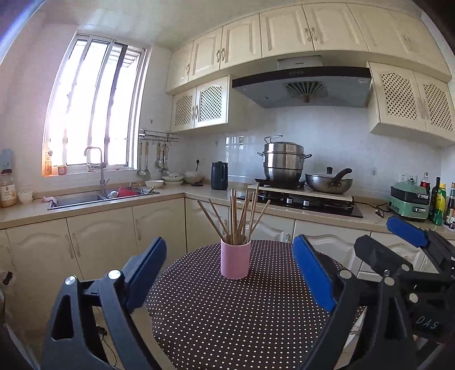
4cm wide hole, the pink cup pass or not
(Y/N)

N.

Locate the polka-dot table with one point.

column 227, row 319

